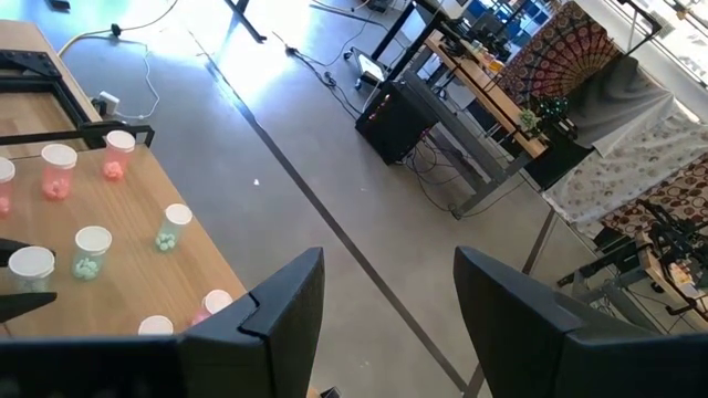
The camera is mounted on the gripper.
The distance separating the white cap at (30, 263) from the fingertips is 0.31 meters.
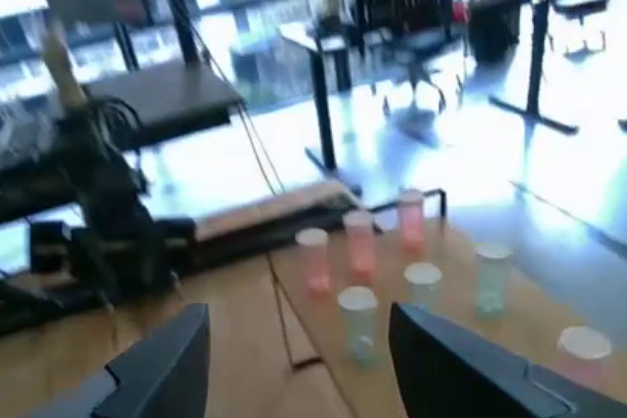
The distance separating the white cap at (581, 342) from the fingertips is 0.26 meters.
